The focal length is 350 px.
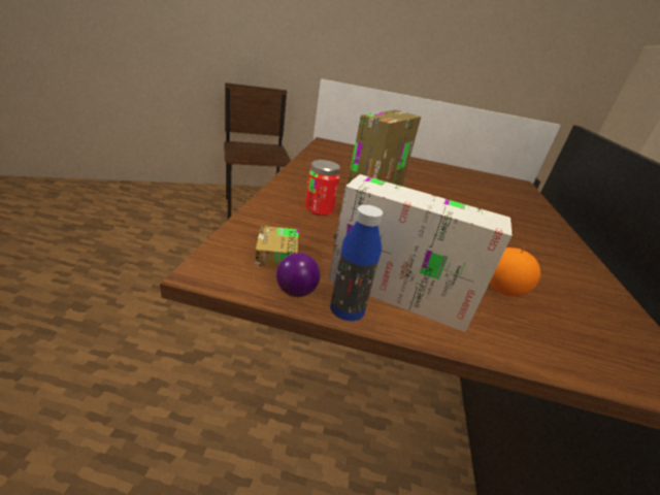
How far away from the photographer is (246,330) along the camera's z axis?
1655 mm

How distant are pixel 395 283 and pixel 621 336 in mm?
366

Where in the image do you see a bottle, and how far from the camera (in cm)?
[357,265], 43.3 cm

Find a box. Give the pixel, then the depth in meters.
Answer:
[427, 250], 0.464 meters

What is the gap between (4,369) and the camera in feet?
4.296

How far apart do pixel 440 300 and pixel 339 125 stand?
0.922 meters

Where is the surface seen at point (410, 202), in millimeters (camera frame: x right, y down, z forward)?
(104, -57, 453)

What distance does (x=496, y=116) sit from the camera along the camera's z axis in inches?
44.85

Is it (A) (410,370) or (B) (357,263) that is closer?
(B) (357,263)

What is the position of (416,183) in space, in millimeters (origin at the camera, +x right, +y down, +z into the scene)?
(247, -185, 1016)

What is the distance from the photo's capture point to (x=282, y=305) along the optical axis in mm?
486

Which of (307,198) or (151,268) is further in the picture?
(151,268)

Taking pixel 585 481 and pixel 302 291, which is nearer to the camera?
pixel 302 291

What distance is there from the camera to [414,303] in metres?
0.508

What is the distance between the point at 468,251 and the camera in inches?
17.43

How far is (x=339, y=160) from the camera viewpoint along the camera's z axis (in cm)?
108.9

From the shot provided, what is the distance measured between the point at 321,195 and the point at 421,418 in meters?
1.109

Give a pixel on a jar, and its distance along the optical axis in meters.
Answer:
[322, 187], 0.702 meters

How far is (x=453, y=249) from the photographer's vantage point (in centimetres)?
45.0

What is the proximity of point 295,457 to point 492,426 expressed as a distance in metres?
0.673
